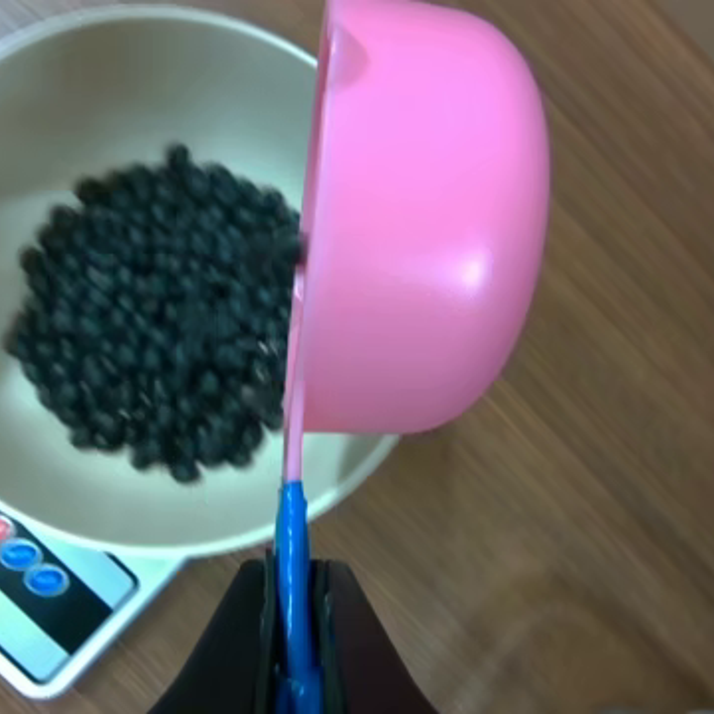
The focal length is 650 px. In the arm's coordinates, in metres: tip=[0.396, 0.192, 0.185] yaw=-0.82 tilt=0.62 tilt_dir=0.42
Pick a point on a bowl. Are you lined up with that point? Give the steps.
Bowl: pixel (112, 82)
Where the gripper would land if lowered vertically: (220, 522)
Error right in the image ≈ -0.039 m
Error up in the image ≈ 0.146 m
Image right, in the arm's axes = (cos(yaw), sin(yaw)) = (cos(-0.82), sin(-0.82)) = (0.682, -0.731)
Image up, in the arm's axes = (-sin(yaw), cos(yaw)) = (0.731, 0.682)
Move = error right × image right + error up × image up = -0.039 × (0.682, -0.731) + 0.146 × (0.731, 0.682) = (0.080, 0.128) m
Target = tip + move = (0.396, 0.192) + (0.080, 0.128) = (0.476, 0.320) m
Length of the move = √(0.080² + 0.128²) = 0.151 m
Lined up (within 0.02 m)? 0.151 ≥ 0.02, so no
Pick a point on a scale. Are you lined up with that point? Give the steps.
Scale: pixel (36, 595)
Where the gripper would land if lowered vertically: (220, 522)
Error right in the image ≈ -0.063 m
Error up in the image ≈ -0.033 m
Image right, in the arm's axes = (cos(yaw), sin(yaw)) = (cos(-0.82), sin(-0.82)) = (0.682, -0.731)
Image up, in the arm's axes = (-sin(yaw), cos(yaw)) = (0.731, 0.682)
Move = error right × image right + error up × image up = -0.063 × (0.682, -0.731) + (-0.033) × (0.731, 0.682) = (-0.067, 0.024) m
Target = tip + move = (0.396, 0.192) + (-0.067, 0.024) = (0.329, 0.216) m
Length of the move = √((-0.067)² + 0.024²) = 0.071 m
Lined up (within 0.02 m)? 0.071 ≥ 0.02, so no
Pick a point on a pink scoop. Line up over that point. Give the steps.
Pink scoop: pixel (429, 161)
Where the gripper would land if lowered vertically: (220, 522)
Error right in the image ≈ 0.016 m
Error up in the image ≈ 0.063 m
Image right, in the arm's axes = (cos(yaw), sin(yaw)) = (cos(-0.82), sin(-0.82)) = (0.682, -0.731)
Image up, in the arm's axes = (-sin(yaw), cos(yaw)) = (0.731, 0.682)
Move = error right × image right + error up × image up = 0.016 × (0.682, -0.731) + 0.063 × (0.731, 0.682) = (0.057, 0.031) m
Target = tip + move = (0.396, 0.192) + (0.057, 0.031) = (0.453, 0.223) m
Length of the move = √(0.057² + 0.031²) = 0.065 m
Already lined up (within 0.02 m)? 0.065 ≥ 0.02, so no
